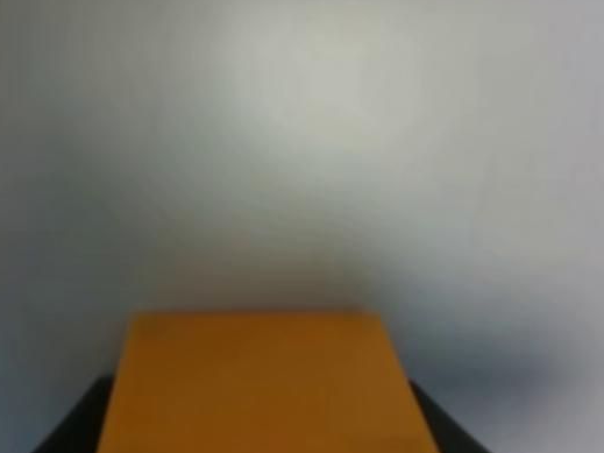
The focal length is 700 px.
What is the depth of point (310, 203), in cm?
11.3
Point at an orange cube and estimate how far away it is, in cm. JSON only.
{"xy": [267, 409], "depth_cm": 9.6}
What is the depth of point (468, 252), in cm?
11.8
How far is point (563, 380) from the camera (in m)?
0.130
